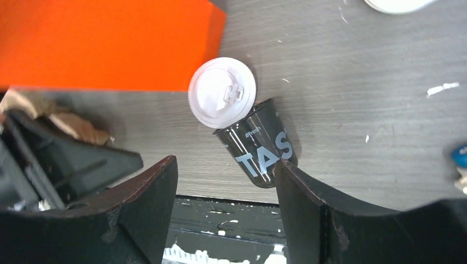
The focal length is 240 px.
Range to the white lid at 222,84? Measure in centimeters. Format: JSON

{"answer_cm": 31.4}

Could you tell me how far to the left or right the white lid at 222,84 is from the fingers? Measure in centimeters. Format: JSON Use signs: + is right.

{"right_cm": -0.7}

